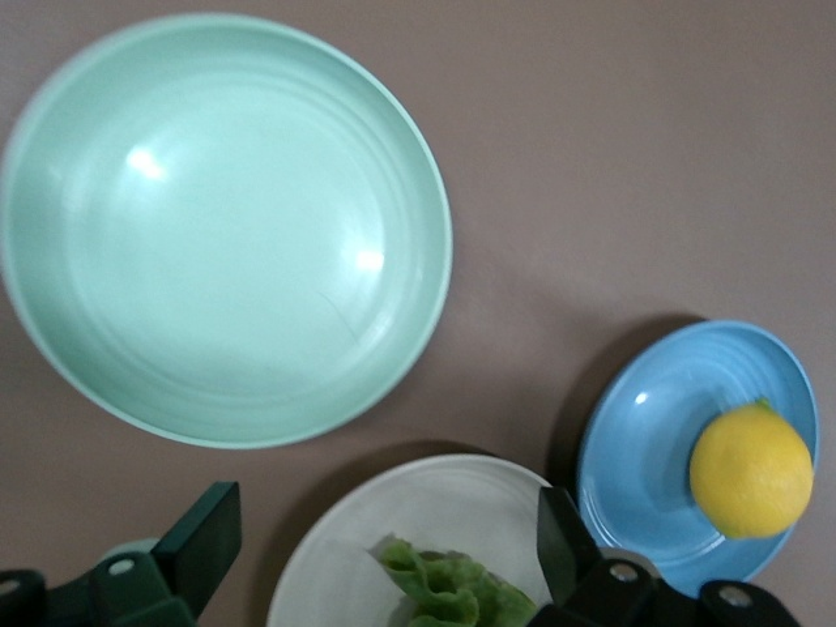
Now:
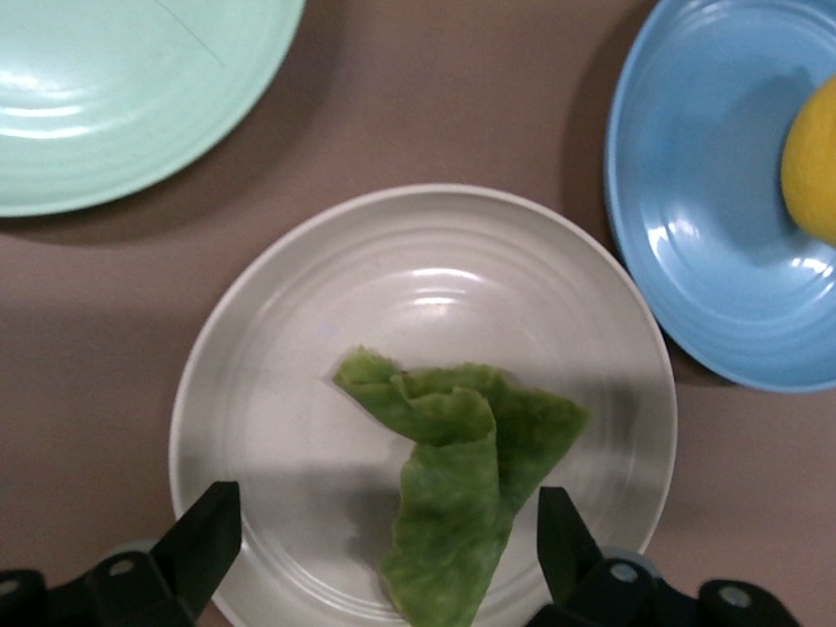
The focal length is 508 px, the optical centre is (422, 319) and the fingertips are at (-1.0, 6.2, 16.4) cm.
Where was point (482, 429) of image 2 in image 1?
[468, 613]
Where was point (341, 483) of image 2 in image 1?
[363, 623]
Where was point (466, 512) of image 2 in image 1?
out of view
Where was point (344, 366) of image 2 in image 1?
[387, 549]
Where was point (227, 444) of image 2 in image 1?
[301, 590]
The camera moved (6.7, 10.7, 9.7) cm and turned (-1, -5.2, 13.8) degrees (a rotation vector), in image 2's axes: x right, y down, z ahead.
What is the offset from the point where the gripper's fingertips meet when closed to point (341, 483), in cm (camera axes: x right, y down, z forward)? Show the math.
In image 1: (363, 623)
Lens distortion: small
Corrected for the turn = (363, 623) rotated by (1, 5.2, -13.8) degrees = (482, 611)
Disparity in x = 482 - 341 = 141 px
Pixels from centre = 482 - 422 = 60 px
Depth = (focal length · move right - pixels from centre · move ahead) / disparity = (508 · 6.7 - 60 · 9.7) / 141 = (3403.6 - 582) / 141 = 2821.6 / 141 = 20.0 cm
Right of the camera = (x - centre x) · depth / focal length = (341 - 422) · 20.0 / 508 = -3.2 cm
Down from the camera = (y - centre y) · depth / focal length = (483 - 319) · 20.0 / 508 = 6.5 cm
Offset = (right, down, depth) - fingertips = (-3.2, 6.5, 20.0) - (-1.0, 6.2, 16.4) = (-2.2, 0.3, 3.6) cm
Between the fingers? no
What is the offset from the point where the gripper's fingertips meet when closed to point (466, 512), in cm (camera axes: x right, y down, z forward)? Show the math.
In image 1: out of view, so can't triangulate
Estimated depth ≈ 18.8 cm
Right of the camera = (x - centre x) · depth / focal length = (466 - 422) · 18.8 / 508 = 1.6 cm
Down from the camera = (y - centre y) · depth / focal length = (512 - 319) · 18.8 / 508 = 7.1 cm
Offset = (right, down, depth) - fingertips = (1.6, 7.1, 18.8) - (-1.0, 6.2, 16.4) = (2.6, 0.9, 2.4) cm
Between the fingers? no
